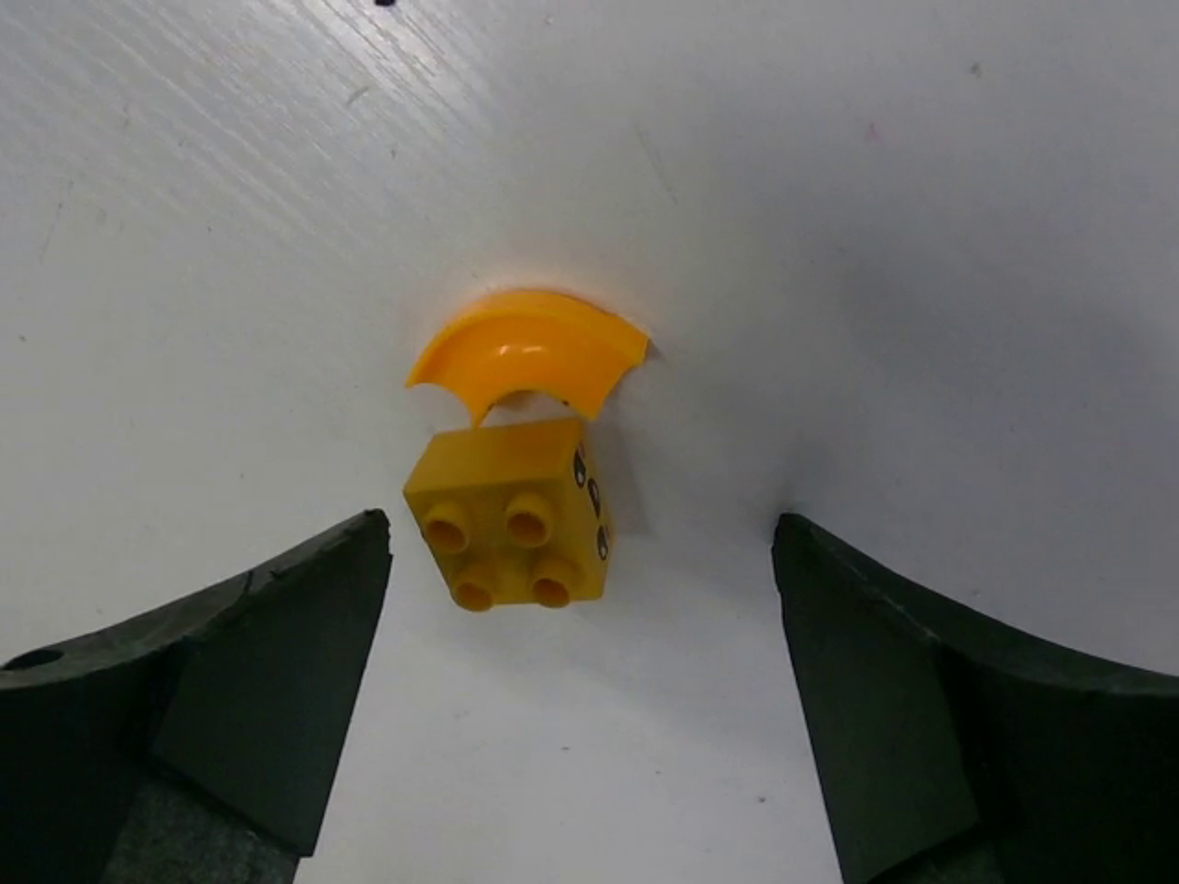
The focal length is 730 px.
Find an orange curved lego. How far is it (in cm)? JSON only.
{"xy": [518, 341], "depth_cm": 12.6}
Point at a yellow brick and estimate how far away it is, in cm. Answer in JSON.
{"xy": [505, 501], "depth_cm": 13.0}
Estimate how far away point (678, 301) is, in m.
0.123
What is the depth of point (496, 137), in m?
0.112
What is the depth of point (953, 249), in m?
0.111
